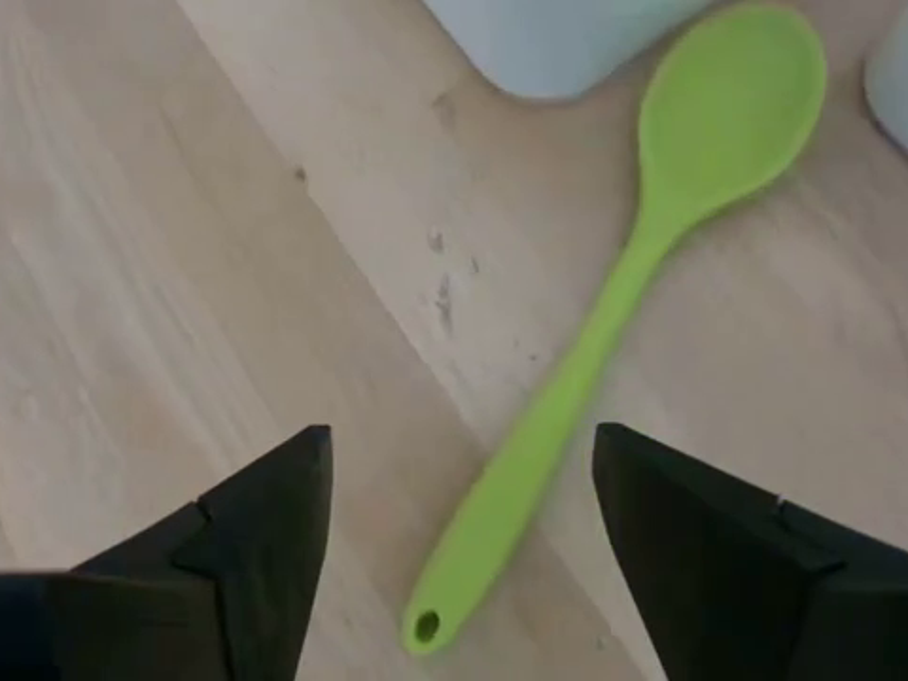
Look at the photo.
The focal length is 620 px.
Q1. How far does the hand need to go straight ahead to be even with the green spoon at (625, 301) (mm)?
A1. 65 mm

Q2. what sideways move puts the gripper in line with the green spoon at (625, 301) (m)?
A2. right by 0.050 m

